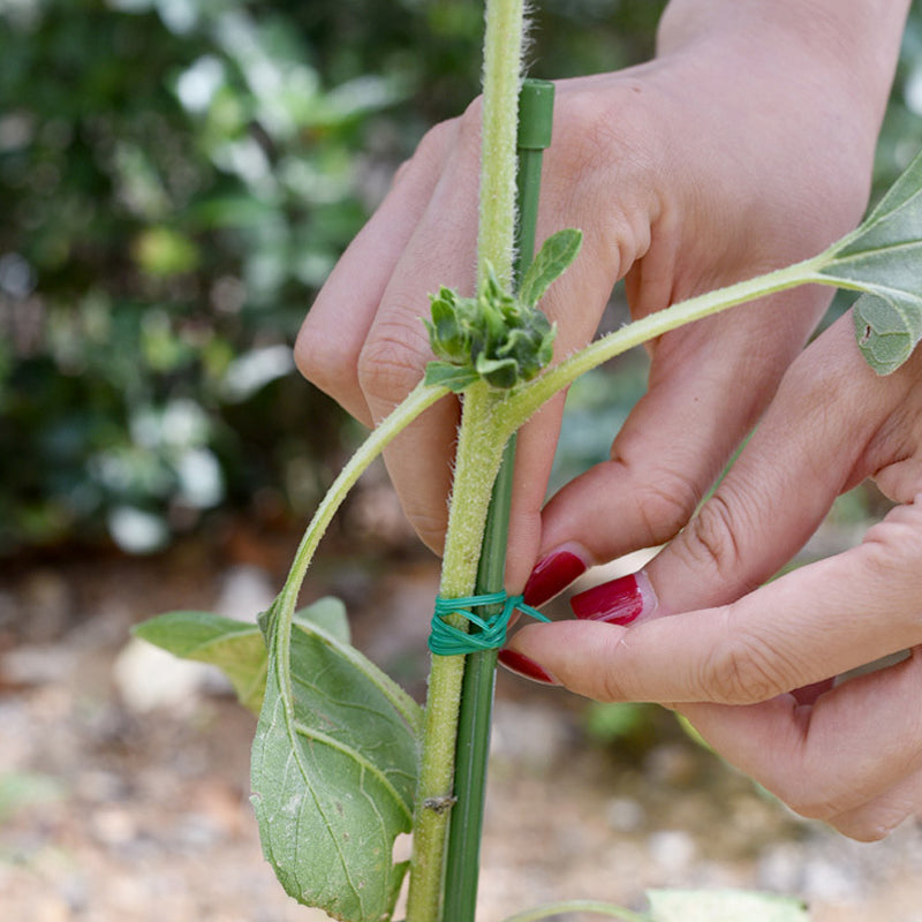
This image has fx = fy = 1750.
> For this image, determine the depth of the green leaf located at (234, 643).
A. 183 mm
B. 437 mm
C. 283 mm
B
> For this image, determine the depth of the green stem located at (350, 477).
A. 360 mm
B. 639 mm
A
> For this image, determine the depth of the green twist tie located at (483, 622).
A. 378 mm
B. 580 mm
A
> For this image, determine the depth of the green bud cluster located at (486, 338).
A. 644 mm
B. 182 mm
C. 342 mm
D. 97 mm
C
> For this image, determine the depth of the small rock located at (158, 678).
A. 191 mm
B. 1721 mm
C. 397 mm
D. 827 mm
D
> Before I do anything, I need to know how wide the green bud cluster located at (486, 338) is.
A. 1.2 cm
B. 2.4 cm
B
